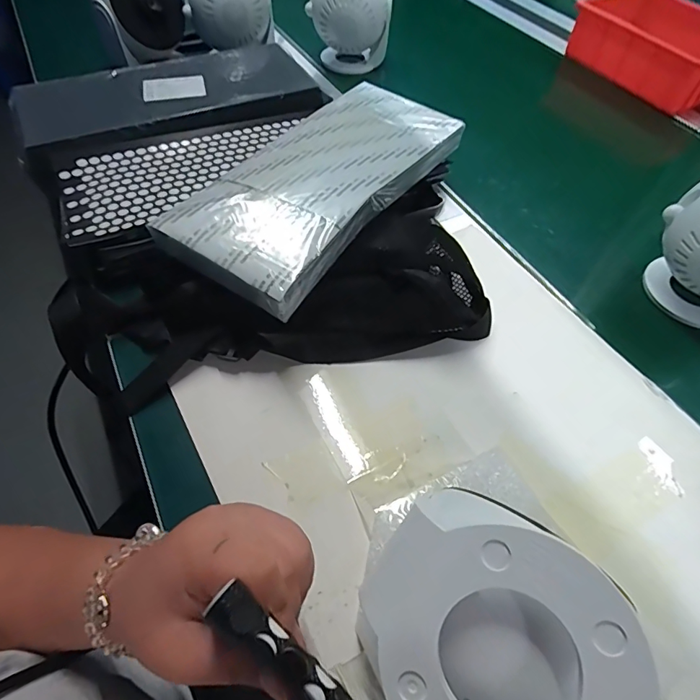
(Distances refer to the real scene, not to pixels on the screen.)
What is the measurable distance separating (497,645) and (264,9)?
2.484 feet

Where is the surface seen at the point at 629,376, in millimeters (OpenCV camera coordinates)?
(239, 22, 375)

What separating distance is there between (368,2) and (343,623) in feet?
2.381

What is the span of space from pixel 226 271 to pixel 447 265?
189 millimetres

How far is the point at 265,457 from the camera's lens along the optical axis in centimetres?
32.6

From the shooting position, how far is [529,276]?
43.8 cm

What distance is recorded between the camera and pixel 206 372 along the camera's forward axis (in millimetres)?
362

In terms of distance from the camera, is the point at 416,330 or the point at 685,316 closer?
the point at 416,330

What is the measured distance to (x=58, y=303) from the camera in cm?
36.3

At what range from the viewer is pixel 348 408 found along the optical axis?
1.155 ft

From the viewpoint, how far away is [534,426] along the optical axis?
1.129ft

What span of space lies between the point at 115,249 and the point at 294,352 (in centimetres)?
19.0

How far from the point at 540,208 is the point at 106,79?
0.543 meters

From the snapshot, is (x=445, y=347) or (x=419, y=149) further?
(x=419, y=149)

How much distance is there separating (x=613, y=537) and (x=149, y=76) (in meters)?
0.655

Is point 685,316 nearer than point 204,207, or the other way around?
point 204,207

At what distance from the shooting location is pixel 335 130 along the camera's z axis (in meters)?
0.438

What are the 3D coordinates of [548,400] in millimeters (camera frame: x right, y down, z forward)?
(164, 41, 361)

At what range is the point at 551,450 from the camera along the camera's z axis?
331 millimetres

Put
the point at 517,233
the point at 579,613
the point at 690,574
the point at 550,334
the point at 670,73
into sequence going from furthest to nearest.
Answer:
the point at 670,73 > the point at 517,233 > the point at 550,334 > the point at 690,574 > the point at 579,613

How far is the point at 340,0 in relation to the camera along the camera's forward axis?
1.965ft

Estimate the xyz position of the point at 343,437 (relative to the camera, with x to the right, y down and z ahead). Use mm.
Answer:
(-5, 67, 337)

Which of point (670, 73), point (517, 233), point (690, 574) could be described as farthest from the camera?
point (670, 73)
